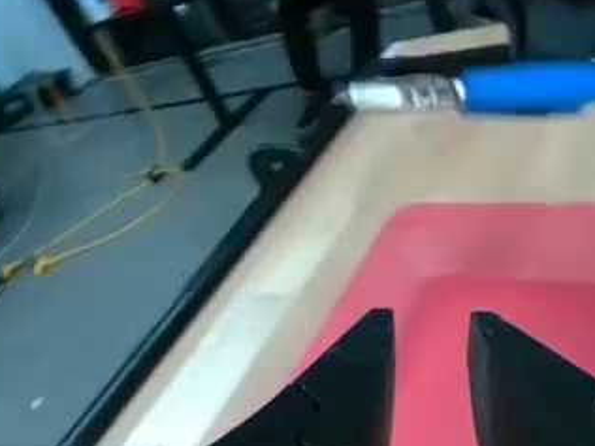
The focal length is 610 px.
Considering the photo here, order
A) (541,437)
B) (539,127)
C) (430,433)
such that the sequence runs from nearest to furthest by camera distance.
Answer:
(541,437), (430,433), (539,127)

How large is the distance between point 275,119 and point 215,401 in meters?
2.85

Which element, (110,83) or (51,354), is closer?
(51,354)

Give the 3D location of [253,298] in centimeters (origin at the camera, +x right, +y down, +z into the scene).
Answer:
(-4.1, 7.2, 59.3)

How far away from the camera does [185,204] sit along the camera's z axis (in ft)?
9.54

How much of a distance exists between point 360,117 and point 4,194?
380.1 cm

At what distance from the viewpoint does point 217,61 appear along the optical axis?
461.0 centimetres

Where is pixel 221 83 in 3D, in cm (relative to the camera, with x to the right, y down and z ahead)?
(-49.4, -92.5, 415.2)

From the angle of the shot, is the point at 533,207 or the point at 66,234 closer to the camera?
the point at 533,207

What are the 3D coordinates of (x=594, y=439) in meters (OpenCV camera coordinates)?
(0.030, 0.022, 0.059)

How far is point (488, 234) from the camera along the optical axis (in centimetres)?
44.2

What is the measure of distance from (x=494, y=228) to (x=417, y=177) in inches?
8.05

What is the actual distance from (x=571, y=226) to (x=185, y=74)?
173.44 inches

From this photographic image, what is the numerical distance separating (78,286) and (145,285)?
1.309ft

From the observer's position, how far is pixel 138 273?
257.0cm

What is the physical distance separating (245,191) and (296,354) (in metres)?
2.29

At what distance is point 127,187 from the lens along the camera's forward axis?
3337 millimetres

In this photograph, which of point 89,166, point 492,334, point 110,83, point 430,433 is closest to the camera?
point 492,334

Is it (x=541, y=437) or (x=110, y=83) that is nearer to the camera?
(x=541, y=437)

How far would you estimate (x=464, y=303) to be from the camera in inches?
18.19

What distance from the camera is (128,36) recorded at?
4912 mm

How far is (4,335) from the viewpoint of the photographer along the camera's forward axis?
8.595ft

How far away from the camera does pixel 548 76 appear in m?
0.33
